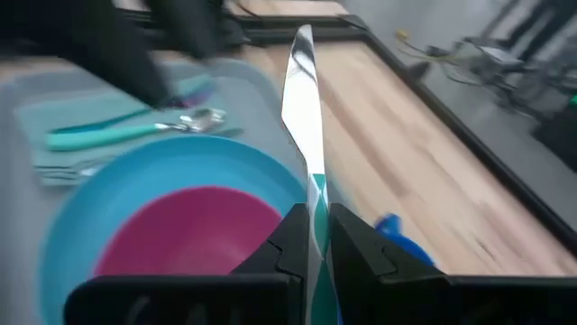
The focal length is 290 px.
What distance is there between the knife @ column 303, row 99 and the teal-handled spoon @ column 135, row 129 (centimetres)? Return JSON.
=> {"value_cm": 30.1}
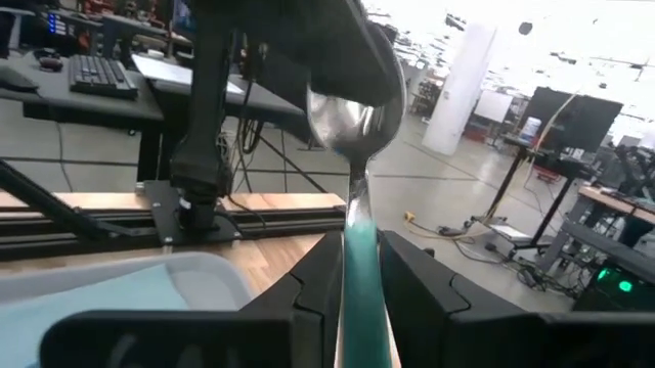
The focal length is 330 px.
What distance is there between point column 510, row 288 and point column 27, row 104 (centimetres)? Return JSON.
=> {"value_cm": 295.0}
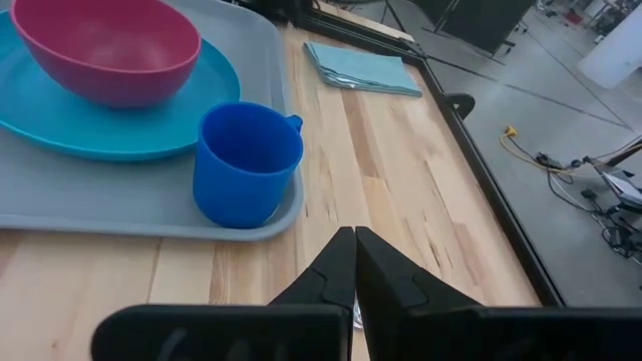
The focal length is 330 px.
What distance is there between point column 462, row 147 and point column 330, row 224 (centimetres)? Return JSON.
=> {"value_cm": 34.3}
